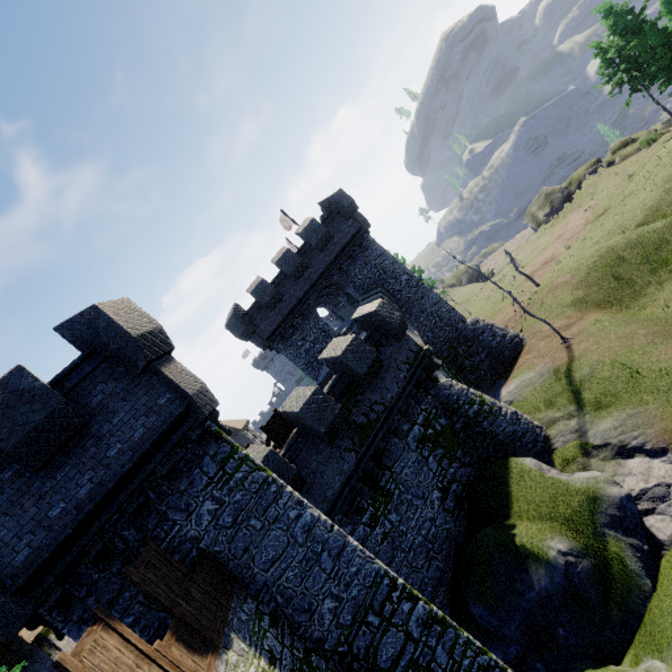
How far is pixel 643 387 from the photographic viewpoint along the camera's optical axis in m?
17.4

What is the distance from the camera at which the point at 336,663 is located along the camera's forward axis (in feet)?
31.0

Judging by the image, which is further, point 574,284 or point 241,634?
point 574,284

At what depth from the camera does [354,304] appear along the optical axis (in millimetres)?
36232

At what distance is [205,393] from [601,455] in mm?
15133

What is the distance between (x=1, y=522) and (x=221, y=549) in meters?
4.38

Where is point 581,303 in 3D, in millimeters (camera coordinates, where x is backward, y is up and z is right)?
(-26391, 1953, 14685)

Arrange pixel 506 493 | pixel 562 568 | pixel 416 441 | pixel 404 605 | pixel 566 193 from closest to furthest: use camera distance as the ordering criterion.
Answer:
pixel 404 605 → pixel 562 568 → pixel 506 493 → pixel 416 441 → pixel 566 193

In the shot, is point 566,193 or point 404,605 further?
point 566,193

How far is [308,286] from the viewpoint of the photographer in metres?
27.7

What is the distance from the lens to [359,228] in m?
27.9

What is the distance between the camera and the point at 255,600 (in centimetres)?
922

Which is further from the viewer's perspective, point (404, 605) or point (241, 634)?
point (404, 605)

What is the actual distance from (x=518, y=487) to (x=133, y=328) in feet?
49.5

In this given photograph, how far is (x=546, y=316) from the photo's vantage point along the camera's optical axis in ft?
91.5

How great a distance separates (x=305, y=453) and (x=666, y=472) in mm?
12052

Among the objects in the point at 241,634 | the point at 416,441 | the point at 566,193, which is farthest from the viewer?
the point at 566,193

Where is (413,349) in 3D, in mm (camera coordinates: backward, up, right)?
(-19645, -620, 3509)

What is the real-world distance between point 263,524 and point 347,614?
9.58 ft

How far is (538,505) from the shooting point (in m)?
15.7

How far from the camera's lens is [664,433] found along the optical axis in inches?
605

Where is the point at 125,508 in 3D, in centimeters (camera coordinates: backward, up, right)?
(-865, -368, -451)

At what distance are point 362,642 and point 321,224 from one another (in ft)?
74.2
